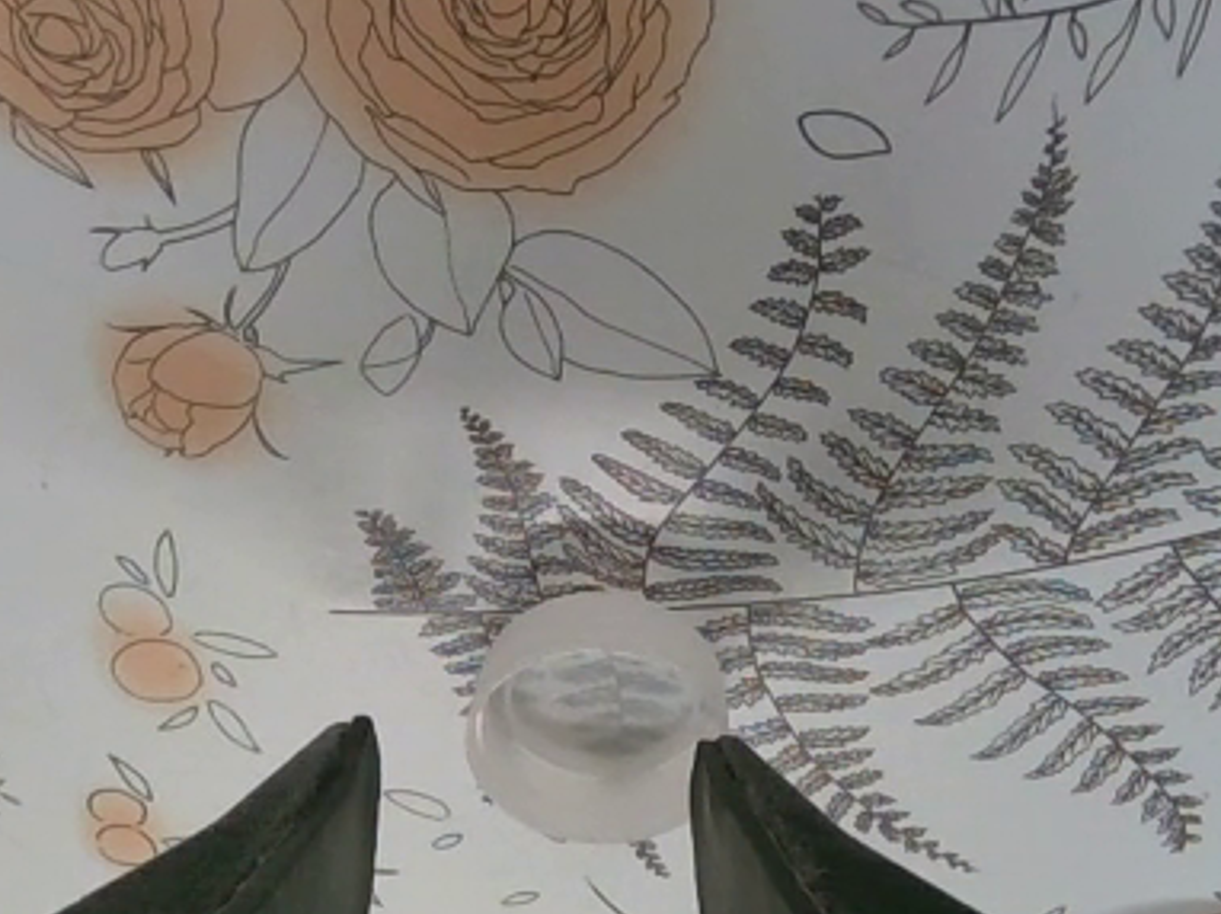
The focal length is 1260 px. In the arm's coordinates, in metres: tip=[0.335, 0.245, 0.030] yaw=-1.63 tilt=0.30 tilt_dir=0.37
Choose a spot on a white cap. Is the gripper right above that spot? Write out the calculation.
White cap: pixel (596, 717)
Where the gripper would land: (547, 679)
Offset right in the picture ≈ 0.006 m
Offset up in the picture ≈ -0.005 m
Picture right, in the arm's axes = (cos(yaw), sin(yaw)) = (cos(-1.63), sin(-1.63)) = (-0.059, -0.998)
Picture up, in the arm's axes = (-sin(yaw), cos(yaw)) = (0.998, -0.059)
Move = offset right × picture right + offset up × picture up = 0.006 × (-0.059, -0.998) + (-0.005) × (0.998, -0.059) = (-0.005, -0.006) m
Goal = tip + move = (0.335, 0.245) + (-0.005, -0.006) = (0.330, 0.239) m
Length of the move = √((-0.005)² + (-0.006)²) = 0.008 m
Lined up (within 0.02 m)? 0.008 < 0.02, so yes
